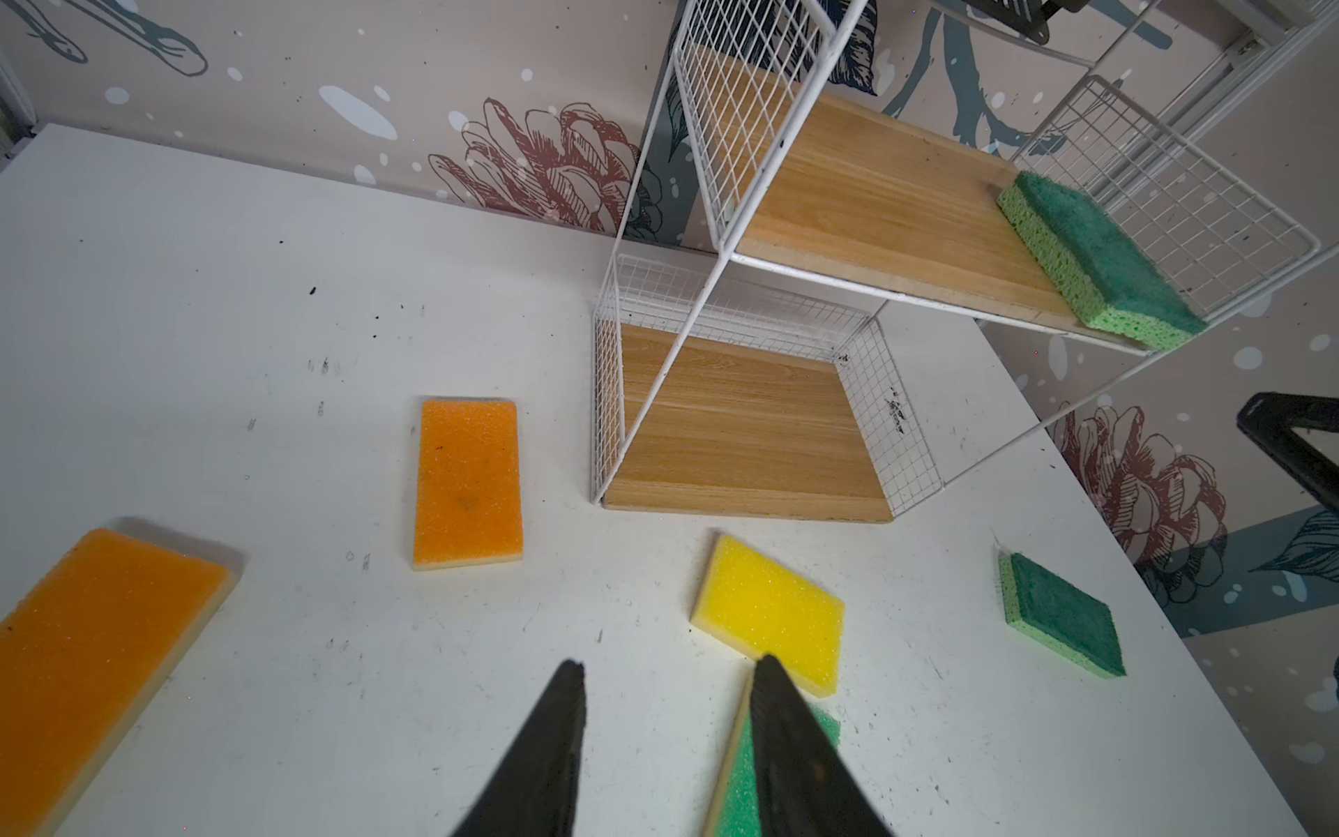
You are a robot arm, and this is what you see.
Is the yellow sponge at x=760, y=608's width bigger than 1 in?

Yes

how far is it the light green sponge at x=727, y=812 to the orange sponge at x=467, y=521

9.2 in

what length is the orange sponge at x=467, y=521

4.6 in

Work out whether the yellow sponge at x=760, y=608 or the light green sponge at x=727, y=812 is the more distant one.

The yellow sponge

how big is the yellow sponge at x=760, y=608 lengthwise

4.6 in

